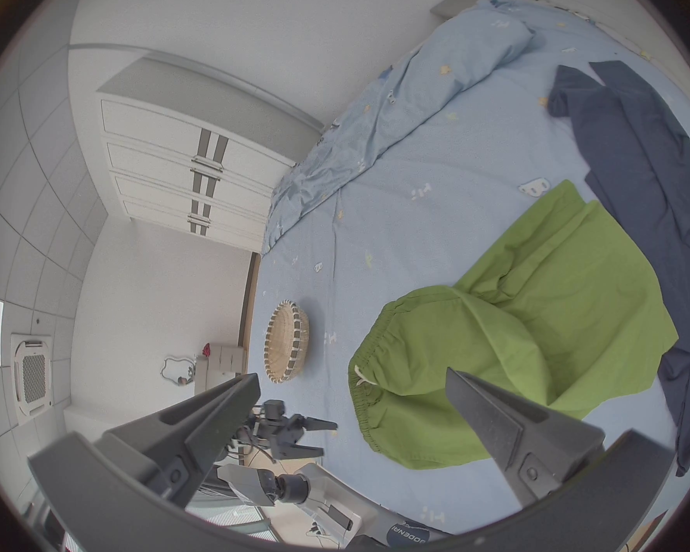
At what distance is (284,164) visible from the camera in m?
1.230

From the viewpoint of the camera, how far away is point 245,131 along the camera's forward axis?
1017mm

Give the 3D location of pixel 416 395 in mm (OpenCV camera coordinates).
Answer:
(117, 196, 289)

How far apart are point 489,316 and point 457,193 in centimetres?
24.4

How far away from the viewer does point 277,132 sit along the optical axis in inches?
46.40

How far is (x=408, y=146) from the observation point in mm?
468

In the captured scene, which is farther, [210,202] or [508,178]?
[210,202]

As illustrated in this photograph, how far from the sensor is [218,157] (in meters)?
1.107

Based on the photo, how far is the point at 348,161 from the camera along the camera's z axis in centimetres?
62.6

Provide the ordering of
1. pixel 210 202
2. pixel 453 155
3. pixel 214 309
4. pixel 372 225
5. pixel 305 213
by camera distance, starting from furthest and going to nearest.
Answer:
1. pixel 214 309
2. pixel 210 202
3. pixel 305 213
4. pixel 372 225
5. pixel 453 155

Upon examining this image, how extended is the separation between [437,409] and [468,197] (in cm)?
36.2

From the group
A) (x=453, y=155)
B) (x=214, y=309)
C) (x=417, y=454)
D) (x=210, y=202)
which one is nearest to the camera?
(x=417, y=454)

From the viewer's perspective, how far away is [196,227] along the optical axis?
6.146ft

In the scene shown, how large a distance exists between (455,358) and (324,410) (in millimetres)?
406

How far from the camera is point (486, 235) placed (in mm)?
282

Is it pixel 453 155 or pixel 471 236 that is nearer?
pixel 471 236

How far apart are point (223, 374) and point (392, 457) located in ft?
10.595

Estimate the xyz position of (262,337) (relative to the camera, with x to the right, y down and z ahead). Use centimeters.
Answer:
(-43.9, 32.3, 99.6)

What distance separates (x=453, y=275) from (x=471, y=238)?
71 millimetres

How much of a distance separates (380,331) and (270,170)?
4.502 feet

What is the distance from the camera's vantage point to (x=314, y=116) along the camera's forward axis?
4.377ft

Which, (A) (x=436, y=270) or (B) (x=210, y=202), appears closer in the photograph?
(A) (x=436, y=270)

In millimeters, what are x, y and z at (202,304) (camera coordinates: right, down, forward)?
(-2203, 437, 2703)
